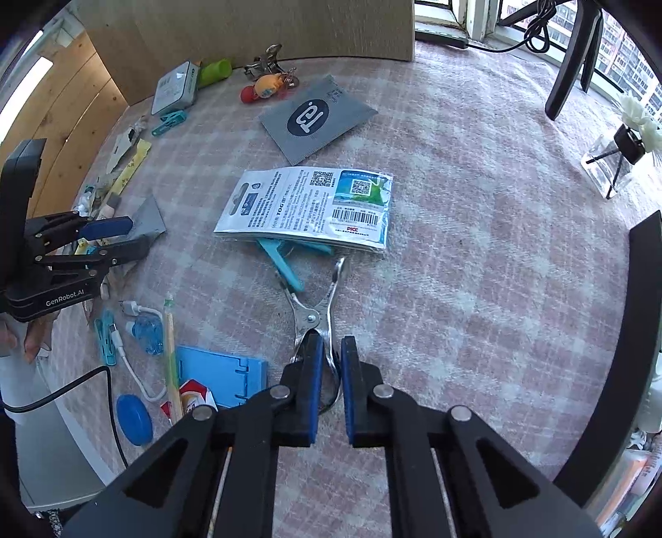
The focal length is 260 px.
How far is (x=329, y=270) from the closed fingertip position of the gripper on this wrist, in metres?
0.04

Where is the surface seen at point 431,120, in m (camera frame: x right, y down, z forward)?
(0.075, -0.116, 0.154)

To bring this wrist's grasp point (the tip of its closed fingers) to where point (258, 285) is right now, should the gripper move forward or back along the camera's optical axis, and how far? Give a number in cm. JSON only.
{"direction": "forward", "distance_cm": 2.5}

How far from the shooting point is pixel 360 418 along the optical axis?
0.07 metres

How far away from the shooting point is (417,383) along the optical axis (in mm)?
123

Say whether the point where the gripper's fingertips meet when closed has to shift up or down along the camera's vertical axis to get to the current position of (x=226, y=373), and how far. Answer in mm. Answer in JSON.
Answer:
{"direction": "down", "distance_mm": 25}

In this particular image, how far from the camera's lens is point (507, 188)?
131mm

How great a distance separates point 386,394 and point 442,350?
62mm

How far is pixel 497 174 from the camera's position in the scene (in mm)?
135

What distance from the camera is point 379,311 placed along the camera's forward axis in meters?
0.14

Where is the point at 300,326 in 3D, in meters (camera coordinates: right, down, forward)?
(-0.018, 0.028, 0.142)

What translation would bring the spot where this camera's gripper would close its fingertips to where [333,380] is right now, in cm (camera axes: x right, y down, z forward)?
(0.0, 2.1, 0.3)

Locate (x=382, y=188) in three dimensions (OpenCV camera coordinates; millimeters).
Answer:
(30, -51, 141)

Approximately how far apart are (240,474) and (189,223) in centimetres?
18.8

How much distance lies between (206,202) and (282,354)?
0.433 ft

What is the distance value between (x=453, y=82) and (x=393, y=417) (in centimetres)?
25.0

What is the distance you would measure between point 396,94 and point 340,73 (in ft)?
0.21

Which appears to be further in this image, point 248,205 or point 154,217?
point 154,217

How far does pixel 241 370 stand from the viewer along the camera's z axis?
0.461 ft

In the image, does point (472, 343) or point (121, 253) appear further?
point (121, 253)

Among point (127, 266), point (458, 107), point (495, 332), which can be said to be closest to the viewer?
point (495, 332)

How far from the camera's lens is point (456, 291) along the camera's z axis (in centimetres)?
12.8

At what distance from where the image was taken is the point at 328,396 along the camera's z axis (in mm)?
131

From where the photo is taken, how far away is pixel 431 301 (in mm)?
130

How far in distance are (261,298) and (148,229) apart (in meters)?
0.15

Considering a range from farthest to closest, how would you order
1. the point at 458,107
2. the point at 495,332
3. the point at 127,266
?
the point at 127,266, the point at 458,107, the point at 495,332
